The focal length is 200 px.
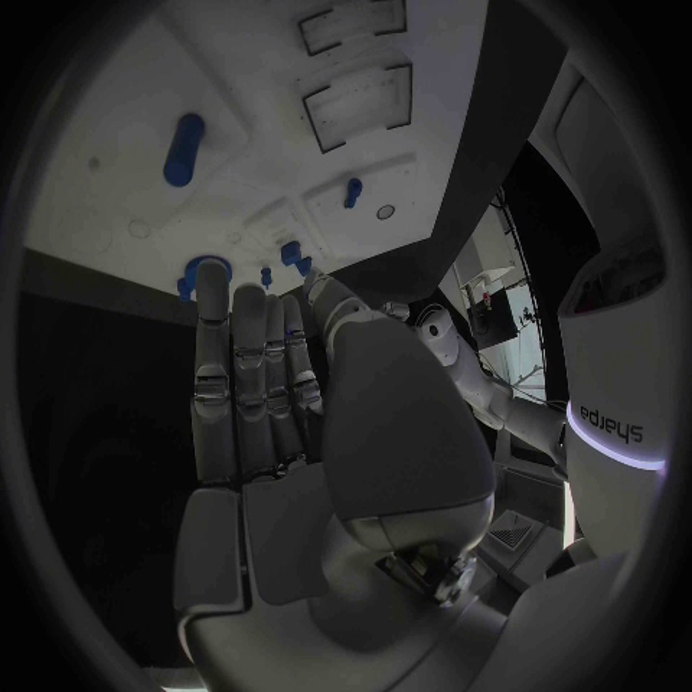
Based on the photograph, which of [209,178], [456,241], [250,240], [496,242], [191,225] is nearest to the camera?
[209,178]

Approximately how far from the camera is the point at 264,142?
0.10 m

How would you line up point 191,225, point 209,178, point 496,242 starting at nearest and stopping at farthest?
point 209,178, point 191,225, point 496,242

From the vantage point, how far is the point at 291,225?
19.0cm

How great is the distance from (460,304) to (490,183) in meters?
1.47

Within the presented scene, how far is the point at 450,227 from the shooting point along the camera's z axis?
26.4 centimetres

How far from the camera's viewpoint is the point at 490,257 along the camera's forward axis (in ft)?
3.69

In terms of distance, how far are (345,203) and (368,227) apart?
0.05 metres

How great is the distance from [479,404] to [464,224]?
14.50 inches

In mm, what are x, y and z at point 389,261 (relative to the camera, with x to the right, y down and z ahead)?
(92, -124, 337)

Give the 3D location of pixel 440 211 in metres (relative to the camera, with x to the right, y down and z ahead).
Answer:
(0.139, -0.149, 0.222)

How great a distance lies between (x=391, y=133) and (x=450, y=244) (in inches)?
10.55

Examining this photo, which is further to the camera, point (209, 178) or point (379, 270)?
point (379, 270)

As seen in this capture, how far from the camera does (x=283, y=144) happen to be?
11.0 cm

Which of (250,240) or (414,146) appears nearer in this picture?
(414,146)

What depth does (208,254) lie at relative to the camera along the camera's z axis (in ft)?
0.60

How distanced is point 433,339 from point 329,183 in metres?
0.32

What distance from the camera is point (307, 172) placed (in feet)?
0.45

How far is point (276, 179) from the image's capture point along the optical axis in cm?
13.6

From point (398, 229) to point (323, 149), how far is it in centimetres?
16.8

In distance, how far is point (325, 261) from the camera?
278 mm

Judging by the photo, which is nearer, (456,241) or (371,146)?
(371,146)

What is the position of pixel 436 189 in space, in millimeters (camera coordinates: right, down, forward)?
(113, -148, 183)
